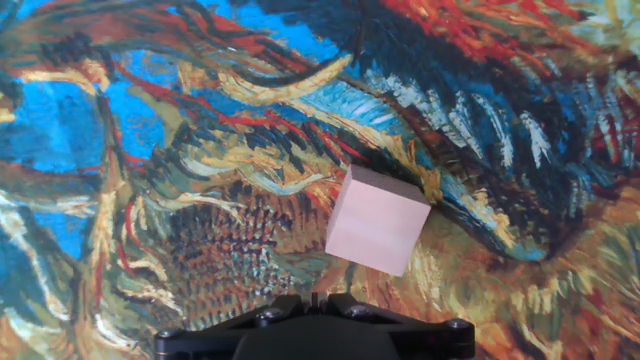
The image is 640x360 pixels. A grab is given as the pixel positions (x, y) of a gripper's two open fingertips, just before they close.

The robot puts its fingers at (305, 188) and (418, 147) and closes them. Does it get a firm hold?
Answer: No

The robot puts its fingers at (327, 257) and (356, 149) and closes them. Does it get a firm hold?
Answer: Yes

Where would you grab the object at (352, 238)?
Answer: [[324, 199], [423, 232]]

